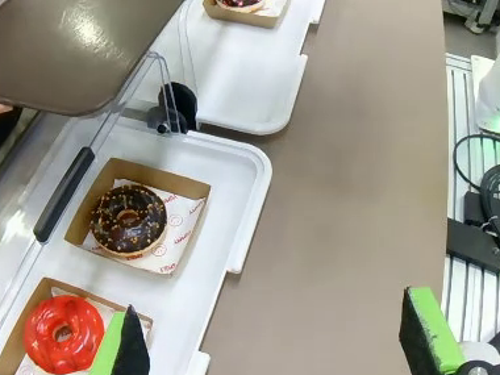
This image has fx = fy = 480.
1. Give me the width of the chocolate donut located at <129, 216>, please.
Options: 40.7 cm | 4.2 cm | 9.0 cm | 19.1 cm
9.0 cm
2. How far is the tray located at <55, 37> located from the red donut located at <65, 328>?
Options: 32.1 cm | 64.9 cm | 15.9 cm
32.1 cm
3. I want to know how far the chocolate donut located at <129, 216> is from the camera.
Options: 154.9 cm | 55.7 cm | 92.9 cm | 258.2 cm
55.7 cm
